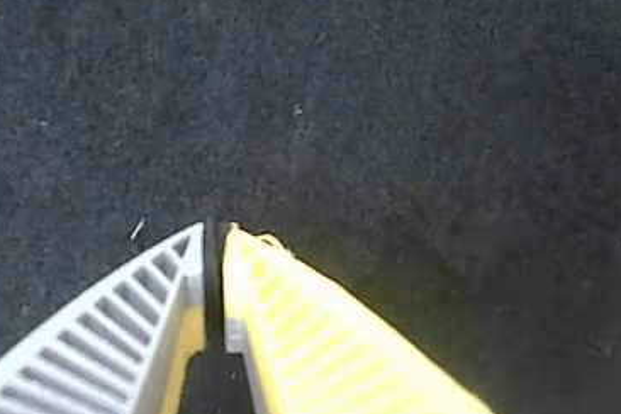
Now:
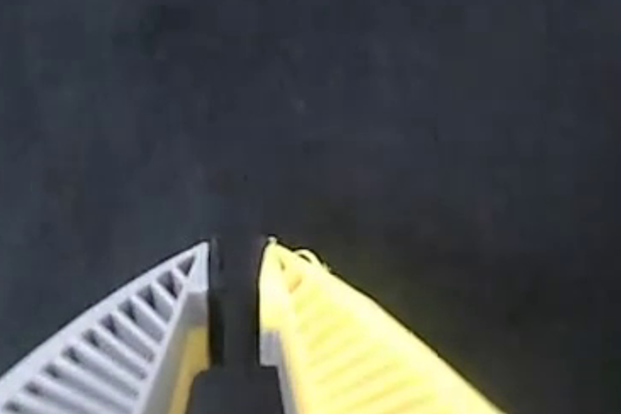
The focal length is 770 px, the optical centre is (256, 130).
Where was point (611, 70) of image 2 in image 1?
out of view
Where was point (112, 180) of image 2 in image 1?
out of view
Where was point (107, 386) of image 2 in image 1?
on the gripper
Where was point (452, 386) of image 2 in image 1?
on the gripper
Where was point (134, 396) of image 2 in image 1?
on the gripper
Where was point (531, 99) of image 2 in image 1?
out of view
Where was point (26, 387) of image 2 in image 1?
on the gripper
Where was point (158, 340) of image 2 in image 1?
on the gripper
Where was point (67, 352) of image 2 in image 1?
on the gripper
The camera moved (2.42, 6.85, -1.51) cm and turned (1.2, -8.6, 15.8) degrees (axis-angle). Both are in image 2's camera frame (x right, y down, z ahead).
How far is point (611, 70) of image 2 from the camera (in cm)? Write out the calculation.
Same point in image 1: out of view, so can't triangulate
Depth by eye ≈ 15.5 cm
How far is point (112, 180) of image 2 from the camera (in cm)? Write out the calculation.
Same point in image 1: out of view, so can't triangulate
Depth by eye ≈ 15.7 cm
